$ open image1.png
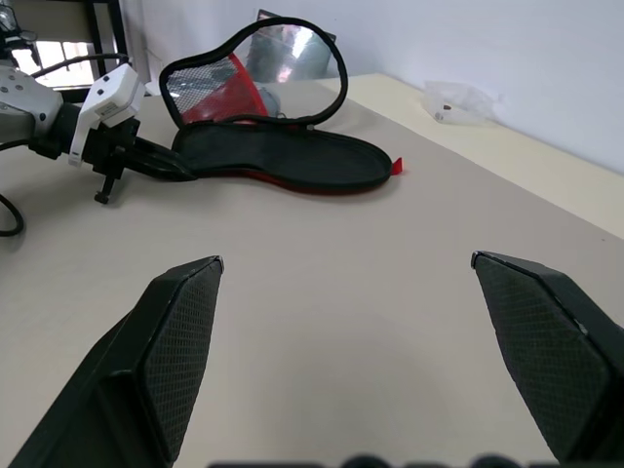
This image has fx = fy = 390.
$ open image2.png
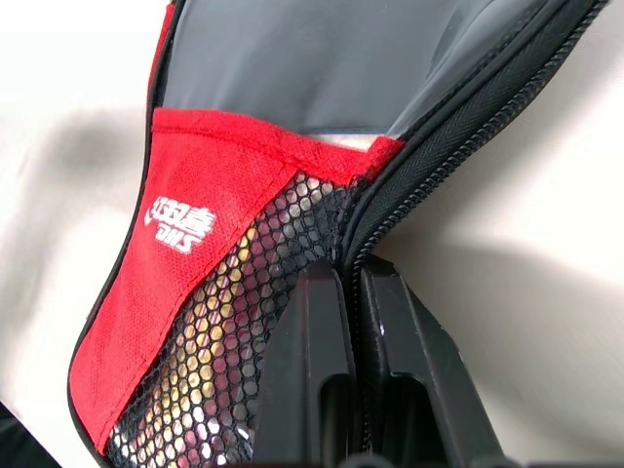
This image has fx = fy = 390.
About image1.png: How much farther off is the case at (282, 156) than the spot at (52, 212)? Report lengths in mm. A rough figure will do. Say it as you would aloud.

One hundred thirty millimetres

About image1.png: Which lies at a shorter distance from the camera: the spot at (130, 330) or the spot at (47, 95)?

The spot at (130, 330)

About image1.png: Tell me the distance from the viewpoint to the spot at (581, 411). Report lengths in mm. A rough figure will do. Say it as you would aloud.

Sixty-four millimetres

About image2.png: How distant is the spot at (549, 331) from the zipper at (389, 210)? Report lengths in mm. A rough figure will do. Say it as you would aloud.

Forty-seven millimetres

